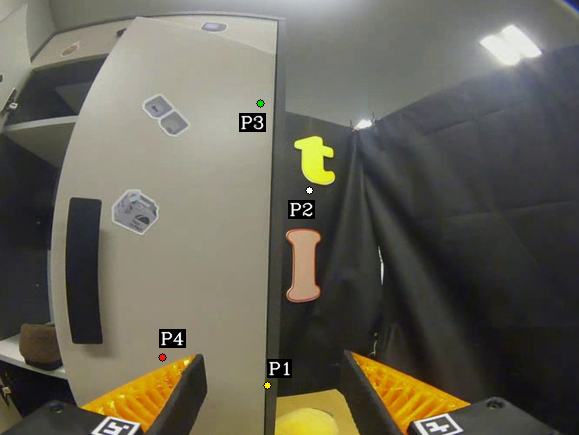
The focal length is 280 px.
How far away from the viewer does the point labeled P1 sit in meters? 0.287m
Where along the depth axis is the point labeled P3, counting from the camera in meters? 0.343m
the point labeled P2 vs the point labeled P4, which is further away the point labeled P2
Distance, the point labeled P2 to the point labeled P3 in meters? 0.898m
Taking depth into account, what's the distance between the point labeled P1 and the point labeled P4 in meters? 0.149m
